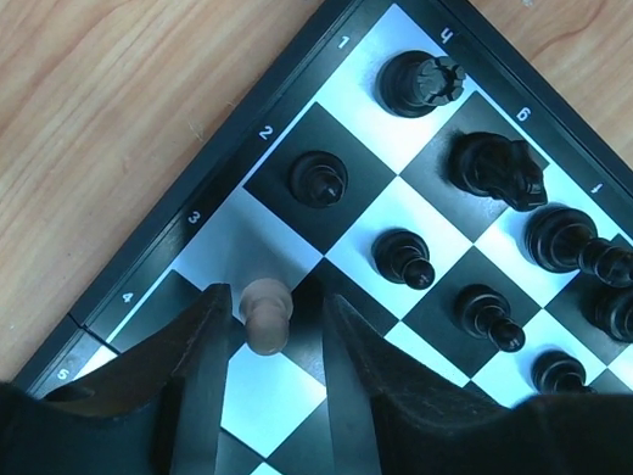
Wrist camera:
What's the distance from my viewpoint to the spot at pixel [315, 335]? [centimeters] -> 16.2 cm
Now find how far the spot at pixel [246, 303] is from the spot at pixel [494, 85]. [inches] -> 3.6 in
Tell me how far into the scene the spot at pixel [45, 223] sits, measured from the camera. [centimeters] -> 16.0 cm
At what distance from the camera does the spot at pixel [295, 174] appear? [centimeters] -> 14.5 cm
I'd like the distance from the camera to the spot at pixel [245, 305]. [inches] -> 5.8 in
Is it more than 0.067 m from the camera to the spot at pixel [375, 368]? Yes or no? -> yes
